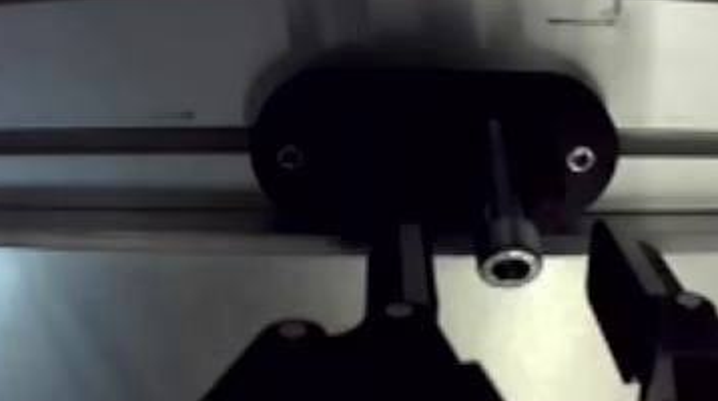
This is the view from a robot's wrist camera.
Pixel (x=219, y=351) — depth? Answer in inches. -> 10.0 inches.
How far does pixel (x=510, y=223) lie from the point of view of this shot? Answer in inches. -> 6.9 inches.
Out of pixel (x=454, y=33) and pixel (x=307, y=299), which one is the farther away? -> Pixel (x=307, y=299).
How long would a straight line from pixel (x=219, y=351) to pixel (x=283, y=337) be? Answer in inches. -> 5.2 inches.
